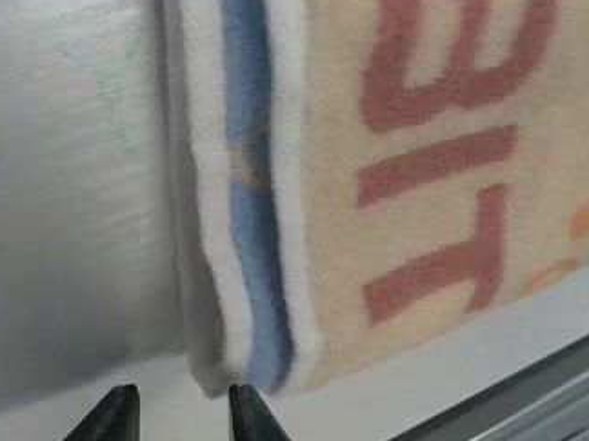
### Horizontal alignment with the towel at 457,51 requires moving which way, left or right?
Right

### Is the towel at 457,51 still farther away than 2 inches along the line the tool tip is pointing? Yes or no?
No

